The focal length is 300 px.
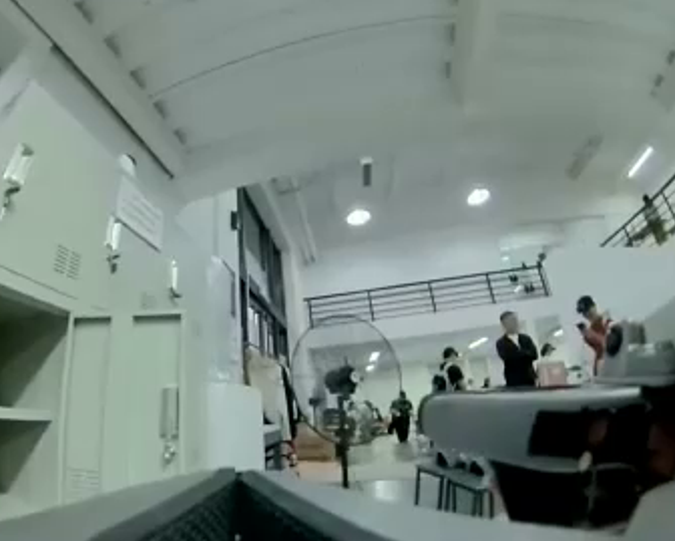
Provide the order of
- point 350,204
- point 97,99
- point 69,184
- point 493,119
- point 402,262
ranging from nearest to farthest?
point 69,184 → point 97,99 → point 493,119 → point 350,204 → point 402,262

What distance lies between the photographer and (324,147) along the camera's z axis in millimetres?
1833

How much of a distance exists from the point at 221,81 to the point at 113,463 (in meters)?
1.89

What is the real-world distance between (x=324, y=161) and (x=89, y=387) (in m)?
1.81

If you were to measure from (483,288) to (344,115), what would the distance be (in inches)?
230.84

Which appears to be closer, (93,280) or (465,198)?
(93,280)

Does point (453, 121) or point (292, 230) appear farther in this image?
point (292, 230)

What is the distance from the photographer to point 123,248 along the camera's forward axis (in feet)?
2.15

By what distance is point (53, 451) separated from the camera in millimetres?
341

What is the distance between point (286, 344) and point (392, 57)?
501.0cm

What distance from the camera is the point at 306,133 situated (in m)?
1.85

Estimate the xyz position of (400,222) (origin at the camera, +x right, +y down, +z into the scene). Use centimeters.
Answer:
(132.2, -100.3, 659.1)

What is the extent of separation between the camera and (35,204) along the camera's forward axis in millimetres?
397

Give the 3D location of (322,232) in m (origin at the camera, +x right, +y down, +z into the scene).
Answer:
(-0.311, -0.834, 6.735)

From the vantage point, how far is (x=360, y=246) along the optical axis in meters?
7.18

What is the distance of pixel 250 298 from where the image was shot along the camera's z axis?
399.7 cm

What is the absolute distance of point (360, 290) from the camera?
21.997 ft

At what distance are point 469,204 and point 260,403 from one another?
6156mm

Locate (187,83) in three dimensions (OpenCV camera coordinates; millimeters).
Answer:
(-772, -1112, 1490)

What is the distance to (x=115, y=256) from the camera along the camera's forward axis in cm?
61.7

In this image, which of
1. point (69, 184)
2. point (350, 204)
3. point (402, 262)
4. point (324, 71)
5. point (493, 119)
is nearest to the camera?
point (69, 184)

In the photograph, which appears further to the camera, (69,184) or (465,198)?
(465,198)

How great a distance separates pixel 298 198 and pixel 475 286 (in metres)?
4.17
